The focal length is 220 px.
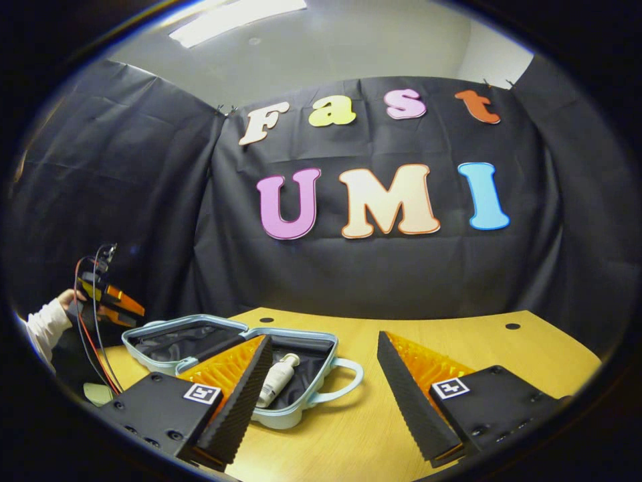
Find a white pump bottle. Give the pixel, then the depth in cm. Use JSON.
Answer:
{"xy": [277, 378], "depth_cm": 29.3}

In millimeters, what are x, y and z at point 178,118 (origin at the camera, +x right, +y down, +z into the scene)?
(-918, -896, 910)

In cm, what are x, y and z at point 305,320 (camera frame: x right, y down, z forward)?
(-5.9, 33.1, 73.5)

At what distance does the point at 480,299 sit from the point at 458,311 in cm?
10.1

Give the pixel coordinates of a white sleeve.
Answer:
(46, 321)

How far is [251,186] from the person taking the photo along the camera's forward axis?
1.017 m

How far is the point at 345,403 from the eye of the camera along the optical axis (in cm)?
25.0

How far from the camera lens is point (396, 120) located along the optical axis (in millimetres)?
808

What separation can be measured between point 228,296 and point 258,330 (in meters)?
0.581

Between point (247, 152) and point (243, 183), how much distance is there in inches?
9.06

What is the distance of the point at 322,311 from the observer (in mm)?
812

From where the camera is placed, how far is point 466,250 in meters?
0.640

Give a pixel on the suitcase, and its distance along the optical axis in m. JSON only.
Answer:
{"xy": [203, 341], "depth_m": 0.426}

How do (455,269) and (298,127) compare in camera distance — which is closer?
(455,269)

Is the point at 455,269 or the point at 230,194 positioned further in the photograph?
the point at 230,194

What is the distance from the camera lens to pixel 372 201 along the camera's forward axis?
2.620 ft

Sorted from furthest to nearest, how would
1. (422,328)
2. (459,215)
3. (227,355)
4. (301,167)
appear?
(301,167)
(459,215)
(422,328)
(227,355)

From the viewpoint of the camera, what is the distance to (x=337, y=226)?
0.834m

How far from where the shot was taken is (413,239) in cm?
72.1

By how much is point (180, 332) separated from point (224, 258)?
1.927 feet
